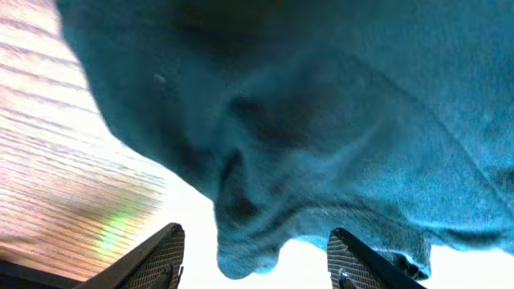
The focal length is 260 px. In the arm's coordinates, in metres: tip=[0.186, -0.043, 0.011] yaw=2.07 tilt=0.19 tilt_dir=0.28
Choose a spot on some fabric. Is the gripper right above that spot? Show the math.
Fabric: at (322, 108)
Where the gripper would land: (255, 237)
Error right in the picture ~ 0.020 m
Error up in the picture ~ 0.044 m
Picture right, in the arm's axes = (cos(yaw), sin(yaw)) = (cos(2.07), sin(2.07)) = (-0.479, 0.878)
Picture up, in the arm's axes = (-sin(yaw), cos(yaw)) = (-0.878, -0.479)
Move = error right * picture right + error up * picture up = 0.020 * (-0.479, 0.878) + 0.044 * (-0.878, -0.479) = (-0.048, -0.004) m
New position = tip + move = (0.186, -0.043) + (-0.048, -0.004) = (0.138, -0.047) m
Distance to move = sqrt((-0.048)**2 + (-0.004)**2) = 0.048 m
Lined up (within 0.02 m)? 0.048 >= 0.02, so no
